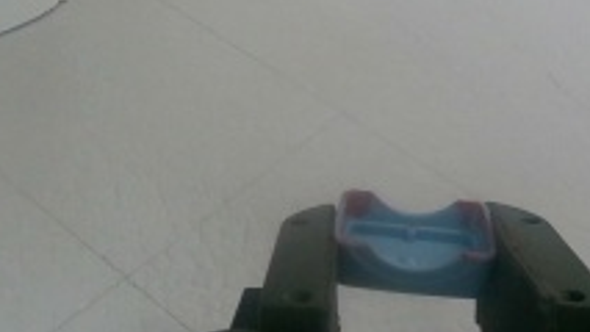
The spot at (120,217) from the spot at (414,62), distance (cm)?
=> That's roughly 12.8 centimetres.
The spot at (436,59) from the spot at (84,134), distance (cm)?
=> That's roughly 13.4 centimetres.
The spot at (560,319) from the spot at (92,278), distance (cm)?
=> That's roughly 11.4 centimetres.
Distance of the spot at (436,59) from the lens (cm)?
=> The camera is 23.8 centimetres from the spot at (436,59).
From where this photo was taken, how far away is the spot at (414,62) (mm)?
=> The spot at (414,62) sits about 234 millimetres away.
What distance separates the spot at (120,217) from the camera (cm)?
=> Close to 16.3 centimetres.
